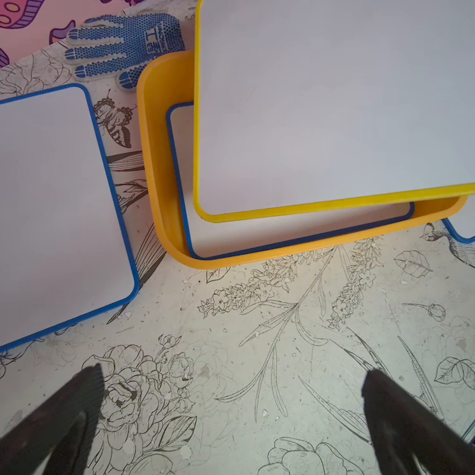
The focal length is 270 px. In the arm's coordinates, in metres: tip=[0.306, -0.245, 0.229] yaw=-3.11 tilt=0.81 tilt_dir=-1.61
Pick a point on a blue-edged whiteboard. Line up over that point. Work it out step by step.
Blue-edged whiteboard: at (31, 266)
Where the gripper would land: (220, 349)
Error right in the image ≈ -0.217 m
Error up in the image ≈ 0.085 m
Image right, in the arm's axes = (cos(yaw), sin(yaw)) = (cos(-3.11), sin(-3.11)) = (-1.000, -0.032)
Image up, in the arm's axes = (-sin(yaw), cos(yaw)) = (0.032, -1.000)
Move = error right × image right + error up × image up = -0.217 × (-1.000, -0.032) + 0.085 × (0.032, -1.000) = (0.220, -0.078) m
Target = tip + move = (0.306, -0.245) + (0.220, -0.078) = (0.526, -0.323) m
Length of the move = √(0.220² + (-0.078)²) = 0.233 m
Lined up before the move (within 0.02 m)? 0.233 ≥ 0.02, so no
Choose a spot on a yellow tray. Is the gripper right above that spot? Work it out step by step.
Yellow tray: at (166, 81)
Where the gripper would land: (220, 349)
Error right in the image ≈ -0.072 m
Error up in the image ≈ 0.292 m
Image right, in the arm's axes = (cos(yaw), sin(yaw)) = (cos(-3.11), sin(-3.11)) = (-1.000, -0.032)
Image up, in the arm's axes = (-sin(yaw), cos(yaw)) = (0.032, -1.000)
Move = error right × image right + error up × image up = -0.072 × (-1.000, -0.032) + 0.292 × (0.032, -1.000) = (0.081, -0.290) m
Target = tip + move = (0.306, -0.245) + (0.081, -0.290) = (0.387, -0.535) m
Length of the move = √(0.081² + (-0.290)²) = 0.301 m
Lined up (within 0.02 m)? 0.301 ≥ 0.02, so no
